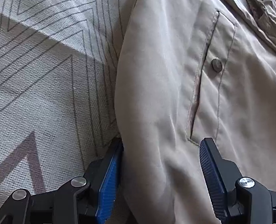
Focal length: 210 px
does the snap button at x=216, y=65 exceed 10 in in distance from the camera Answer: no
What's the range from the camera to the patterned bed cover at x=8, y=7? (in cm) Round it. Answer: Approximately 10 cm.
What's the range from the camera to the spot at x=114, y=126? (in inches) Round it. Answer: Estimated at 5 in.
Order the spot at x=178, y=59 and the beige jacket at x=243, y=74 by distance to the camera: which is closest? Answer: The spot at x=178, y=59 sits closer.
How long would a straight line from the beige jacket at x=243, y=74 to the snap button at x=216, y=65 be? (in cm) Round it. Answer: About 4 cm apart.
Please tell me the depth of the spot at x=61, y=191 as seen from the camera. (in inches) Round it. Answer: Close to 3 in.
